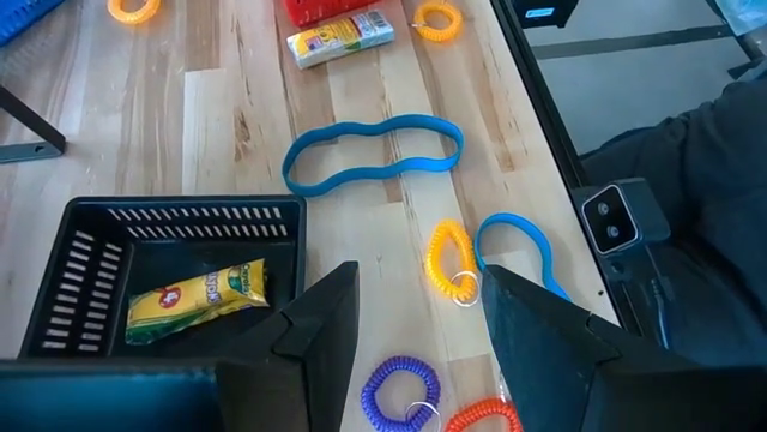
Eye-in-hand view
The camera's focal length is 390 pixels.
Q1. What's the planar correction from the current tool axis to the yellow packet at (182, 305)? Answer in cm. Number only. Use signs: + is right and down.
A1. (-14.3, 8.4)

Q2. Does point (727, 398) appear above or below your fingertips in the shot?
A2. below

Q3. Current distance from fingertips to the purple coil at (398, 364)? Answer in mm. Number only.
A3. 175

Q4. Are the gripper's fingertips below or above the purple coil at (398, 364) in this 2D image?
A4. above

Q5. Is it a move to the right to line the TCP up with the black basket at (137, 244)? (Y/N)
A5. N

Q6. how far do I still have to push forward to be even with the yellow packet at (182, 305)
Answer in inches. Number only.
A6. 4.8

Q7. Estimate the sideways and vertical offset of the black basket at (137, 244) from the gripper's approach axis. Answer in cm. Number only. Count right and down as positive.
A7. (-19.9, 6.2)

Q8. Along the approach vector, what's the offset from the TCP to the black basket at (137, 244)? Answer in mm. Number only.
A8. 170

